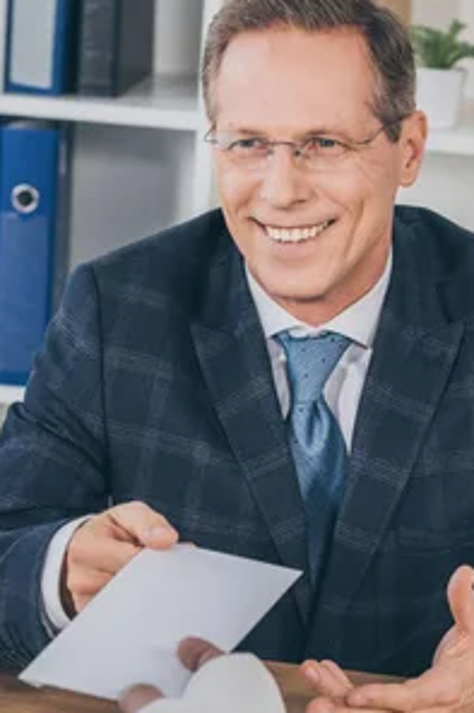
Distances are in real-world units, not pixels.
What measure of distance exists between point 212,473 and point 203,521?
0.05 metres

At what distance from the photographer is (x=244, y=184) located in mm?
2041

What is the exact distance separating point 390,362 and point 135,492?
0.93 ft

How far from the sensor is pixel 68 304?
82.1 inches

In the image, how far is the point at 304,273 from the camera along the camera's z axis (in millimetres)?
2035

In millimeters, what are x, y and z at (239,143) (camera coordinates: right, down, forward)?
(2, -211, 2053)

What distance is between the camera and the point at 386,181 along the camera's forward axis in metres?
2.07

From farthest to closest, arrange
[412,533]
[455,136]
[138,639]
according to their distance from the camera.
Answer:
[455,136]
[412,533]
[138,639]

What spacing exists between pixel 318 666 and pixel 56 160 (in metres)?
1.52

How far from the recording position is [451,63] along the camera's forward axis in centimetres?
295

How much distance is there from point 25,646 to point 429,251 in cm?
69

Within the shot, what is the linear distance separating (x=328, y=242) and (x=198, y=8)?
128 cm

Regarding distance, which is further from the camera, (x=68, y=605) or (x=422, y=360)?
(x=422, y=360)

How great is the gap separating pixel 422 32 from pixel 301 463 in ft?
3.56

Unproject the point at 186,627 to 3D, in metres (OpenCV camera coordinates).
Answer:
(-0.04, 0.20, 1.51)

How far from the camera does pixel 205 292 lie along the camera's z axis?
83.3 inches

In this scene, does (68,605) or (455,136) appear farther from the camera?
(455,136)

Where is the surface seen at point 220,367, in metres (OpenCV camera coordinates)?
(-0.02, 0.01, 2.03)

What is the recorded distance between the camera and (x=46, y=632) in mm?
1726

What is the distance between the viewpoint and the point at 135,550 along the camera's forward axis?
1655mm

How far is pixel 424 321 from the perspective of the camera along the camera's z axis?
6.85 ft

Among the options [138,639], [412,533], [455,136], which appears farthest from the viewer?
[455,136]

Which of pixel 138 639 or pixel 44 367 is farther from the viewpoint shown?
pixel 44 367
